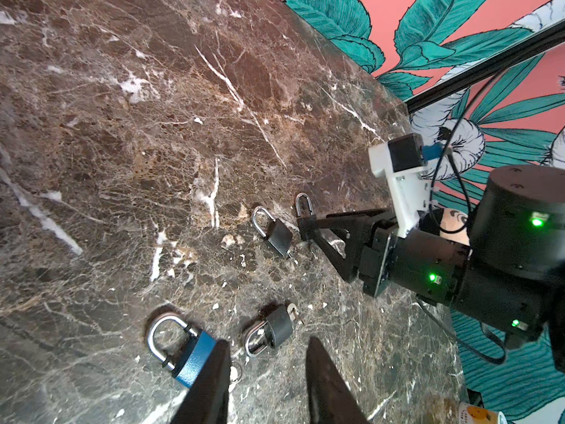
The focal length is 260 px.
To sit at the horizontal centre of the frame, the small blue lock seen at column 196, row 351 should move right.
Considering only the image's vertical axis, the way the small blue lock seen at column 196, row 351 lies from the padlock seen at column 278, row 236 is down.
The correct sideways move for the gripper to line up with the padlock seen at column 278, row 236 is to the right.
